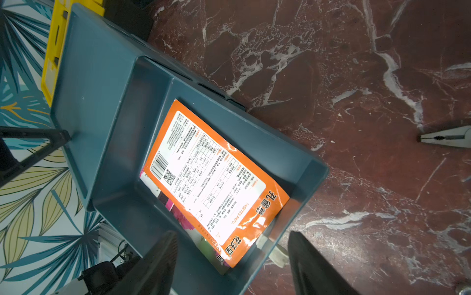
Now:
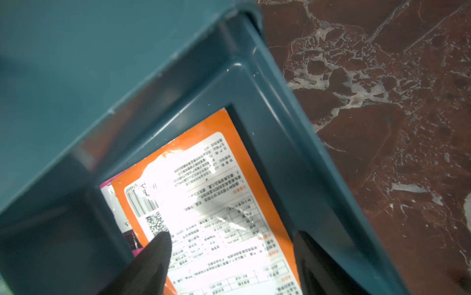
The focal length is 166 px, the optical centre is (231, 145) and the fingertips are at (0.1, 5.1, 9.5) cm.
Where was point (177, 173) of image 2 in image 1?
[168, 143]
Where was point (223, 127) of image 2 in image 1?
[178, 107]
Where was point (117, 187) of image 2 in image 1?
[146, 170]
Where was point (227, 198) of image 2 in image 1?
[194, 141]
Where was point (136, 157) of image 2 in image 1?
[150, 148]
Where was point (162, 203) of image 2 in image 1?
[167, 163]
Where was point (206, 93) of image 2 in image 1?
[167, 97]
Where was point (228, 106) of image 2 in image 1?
[177, 97]
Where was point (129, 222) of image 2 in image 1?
[158, 187]
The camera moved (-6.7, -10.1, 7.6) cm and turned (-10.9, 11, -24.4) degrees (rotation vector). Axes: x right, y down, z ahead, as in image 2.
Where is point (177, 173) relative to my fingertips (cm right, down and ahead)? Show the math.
In image 1: (168, 143)
Lens distortion: small
With the camera's turn undone = (168, 143) rotated by (10.9, -11, 24.4) degrees = (141, 73)
Disparity in y = 73 - 173 = -100 px
Pixels from centre = 73 - 145 = -72 px
Depth = (focal length * move down - pixels from centre * move ahead) / disparity = (166 * (-10.1) - (-72) * 7.6) / (-100) = (-1676.6 - (-547.2)) / (-100) = -1129.4 / (-100) = 11.3 cm
Right of the camera = (x - centre x) * depth / focal length = (177 - 231) * 11.3 / 166 = -3.7 cm
Down from the camera = (y - centre y) * depth / focal length = (173 - 145) * 11.3 / 166 = 1.9 cm
Offset = (right, down, depth) - fingertips = (-3.7, 1.9, 11.3) - (0.1, 5.1, 9.5) = (-3.8, -3.2, 1.8) cm
If I closed now, would that point be between the fingertips? no
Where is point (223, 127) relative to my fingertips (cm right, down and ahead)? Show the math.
In image 1: (178, 107)
Lens distortion: small
With the camera's turn undone = (178, 107) rotated by (10.9, -11, 24.4) degrees = (167, 39)
Disparity in y = 39 - 127 = -88 px
Pixels from centre = 39 - 145 = -106 px
Depth = (focal length * move down - pixels from centre * move ahead) / disparity = (166 * (-10.1) - (-106) * 7.6) / (-88) = (-1676.6 - (-805.6)) / (-88) = -871 / (-88) = 9.9 cm
Right of the camera = (x - centre x) * depth / focal length = (223 - 231) * 9.9 / 166 = -0.5 cm
Down from the camera = (y - centre y) * depth / focal length = (127 - 145) * 9.9 / 166 = -1.1 cm
Offset = (right, down, depth) - fingertips = (-0.5, -1.1, 9.9) - (0.1, 5.1, 9.5) = (-0.6, -6.2, 0.4) cm
If I closed now, would that point be between the fingertips? no
